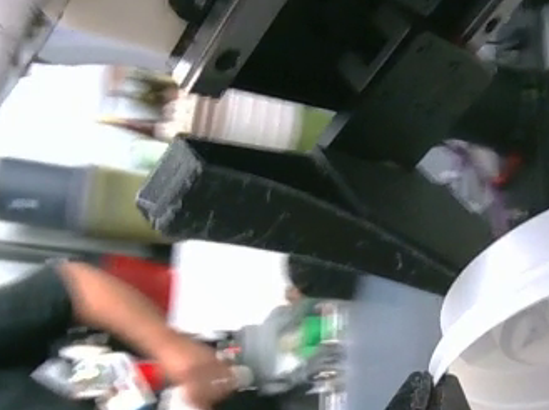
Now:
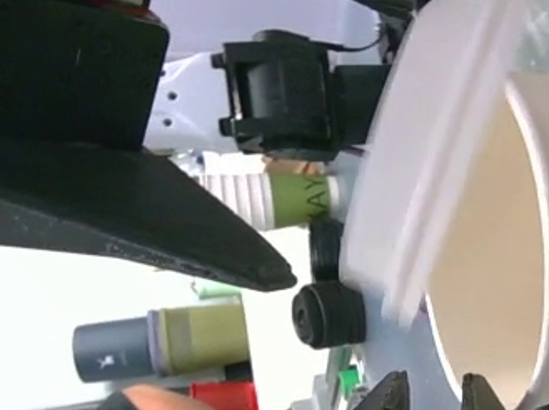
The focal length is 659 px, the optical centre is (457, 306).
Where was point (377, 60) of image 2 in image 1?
[489, 48]
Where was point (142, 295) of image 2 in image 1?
[81, 144]
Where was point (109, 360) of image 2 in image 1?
[30, 205]
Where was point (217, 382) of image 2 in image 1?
[141, 259]
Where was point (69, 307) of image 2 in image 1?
out of view
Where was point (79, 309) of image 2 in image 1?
[7, 138]
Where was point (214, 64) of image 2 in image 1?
hidden
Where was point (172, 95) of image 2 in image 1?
hidden
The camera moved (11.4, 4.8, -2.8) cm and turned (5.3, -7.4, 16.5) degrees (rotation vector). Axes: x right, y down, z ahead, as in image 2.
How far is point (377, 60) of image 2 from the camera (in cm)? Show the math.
In image 1: (489, 48)
Lens distortion: small
Corrected for the turn = (489, 48) rotated by (-5.3, 7.4, -16.5) degrees = (507, 103)
Disparity in x = 507 − 377 = 130 px
Pixels from centre = 507 − 457 = 50 px
Depth = (focal length × move right − pixels from centre × move ahead) / disparity = (659 × 11.4 − 50 × (-2.8)) / 130 = (7512.6 − (-140)) / 130 = 7652.6 / 130 = 58.9 cm
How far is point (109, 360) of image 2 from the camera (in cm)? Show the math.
In image 1: (30, 205)
Lens distortion: too large to triangulate
Estimated depth ≈ 240.0 cm
